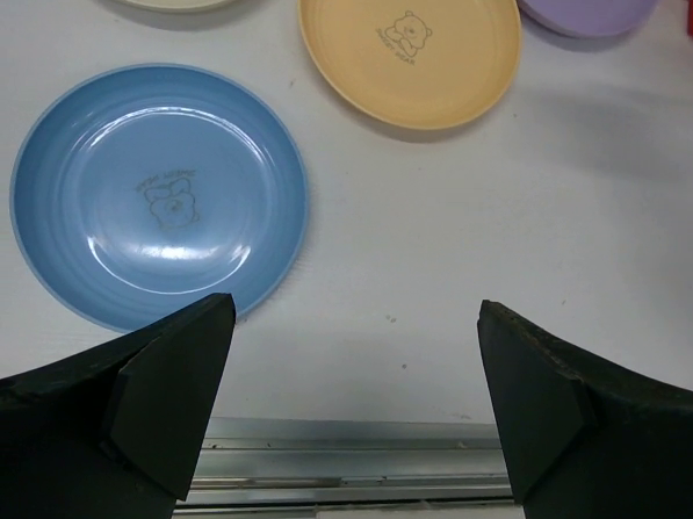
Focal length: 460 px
What left-right shift would put the TCP in line with the blue plate at column 159, row 195? Use a full sentence.
=> The arm's lateral step to align the jaws with the blue plate at column 159, row 195 is 153 mm to the left.
how far in front of the tool tip is the blue plate at column 159, row 195, along the approach
Use a full sentence.
=> The forward offset of the blue plate at column 159, row 195 from the gripper's fingertips along the approach axis is 167 mm.
